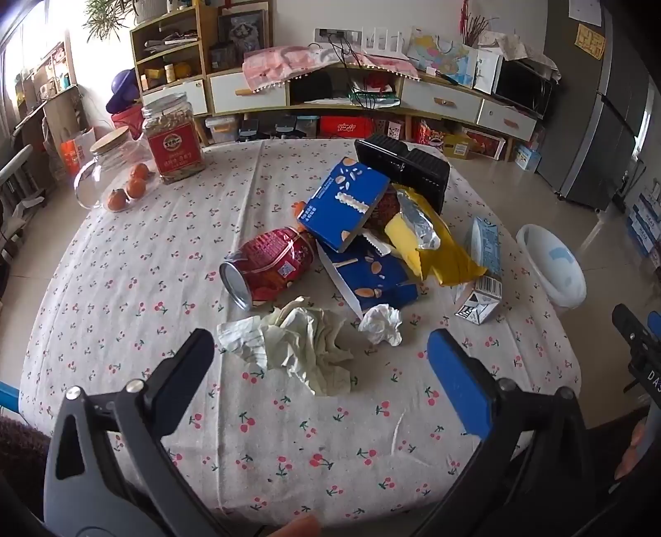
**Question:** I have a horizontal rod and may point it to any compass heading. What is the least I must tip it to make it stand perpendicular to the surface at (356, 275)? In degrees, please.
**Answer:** 83

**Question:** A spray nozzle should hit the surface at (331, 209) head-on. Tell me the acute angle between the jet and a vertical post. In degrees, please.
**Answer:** 33

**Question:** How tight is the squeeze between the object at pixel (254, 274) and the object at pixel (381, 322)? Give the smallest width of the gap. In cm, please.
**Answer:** 7.0

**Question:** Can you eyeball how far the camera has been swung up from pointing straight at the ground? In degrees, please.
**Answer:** 38

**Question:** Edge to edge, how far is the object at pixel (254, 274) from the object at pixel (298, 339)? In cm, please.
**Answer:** 2.4

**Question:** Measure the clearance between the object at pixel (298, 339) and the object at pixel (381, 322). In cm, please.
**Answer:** 1.3

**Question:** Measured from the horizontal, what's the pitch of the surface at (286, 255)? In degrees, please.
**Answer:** 30

